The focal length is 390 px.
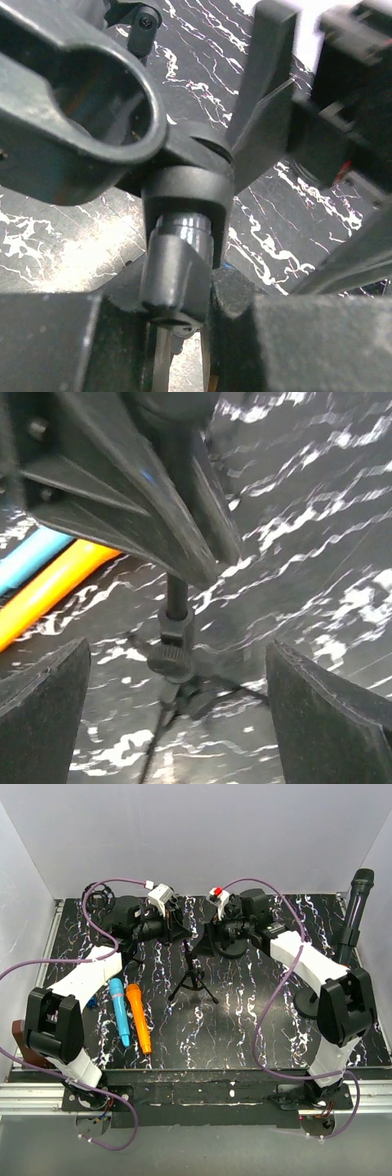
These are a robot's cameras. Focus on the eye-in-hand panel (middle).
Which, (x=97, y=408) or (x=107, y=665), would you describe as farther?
(x=107, y=665)

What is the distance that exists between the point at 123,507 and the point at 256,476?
1.053 ft

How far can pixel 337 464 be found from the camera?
16.24 inches

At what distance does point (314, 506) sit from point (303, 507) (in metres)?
0.011

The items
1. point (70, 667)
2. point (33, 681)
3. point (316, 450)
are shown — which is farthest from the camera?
point (316, 450)

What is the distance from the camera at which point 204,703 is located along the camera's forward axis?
248mm

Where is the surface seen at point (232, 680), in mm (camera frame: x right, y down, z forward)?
(33, 86, 359)

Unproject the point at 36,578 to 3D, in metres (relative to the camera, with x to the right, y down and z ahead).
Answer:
(-0.186, -0.011, 0.445)

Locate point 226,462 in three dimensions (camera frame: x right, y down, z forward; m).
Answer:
(0.034, -0.142, 0.446)

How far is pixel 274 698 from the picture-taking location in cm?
13.5

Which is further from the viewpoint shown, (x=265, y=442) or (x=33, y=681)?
(x=265, y=442)

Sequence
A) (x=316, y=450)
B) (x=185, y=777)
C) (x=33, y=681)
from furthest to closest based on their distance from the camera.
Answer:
(x=316, y=450) → (x=185, y=777) → (x=33, y=681)

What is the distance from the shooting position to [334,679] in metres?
0.103

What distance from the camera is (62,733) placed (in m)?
0.111

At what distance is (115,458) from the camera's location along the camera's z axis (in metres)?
0.116

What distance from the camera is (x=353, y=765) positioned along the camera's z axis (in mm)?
75

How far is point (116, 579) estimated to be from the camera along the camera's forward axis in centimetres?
42.5

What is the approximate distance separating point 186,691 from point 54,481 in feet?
0.541

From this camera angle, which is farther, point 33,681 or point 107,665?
point 107,665

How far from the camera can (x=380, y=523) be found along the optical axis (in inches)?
14.94

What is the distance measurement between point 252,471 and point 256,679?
0.741 ft

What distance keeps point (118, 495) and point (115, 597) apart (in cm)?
28.9

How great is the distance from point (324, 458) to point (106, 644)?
0.302m
